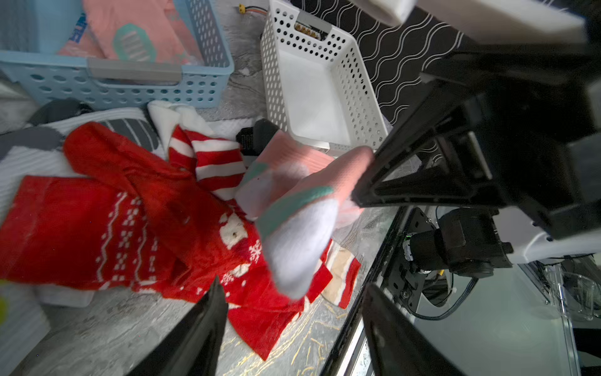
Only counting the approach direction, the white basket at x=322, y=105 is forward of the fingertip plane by 41.7 centimeters.
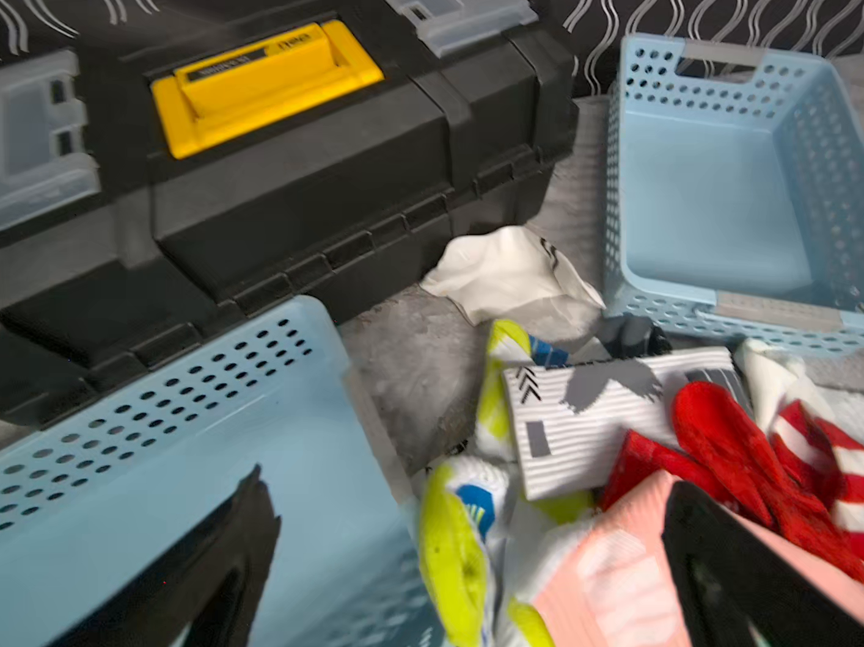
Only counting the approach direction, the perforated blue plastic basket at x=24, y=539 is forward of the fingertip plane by 11.0 centimeters.
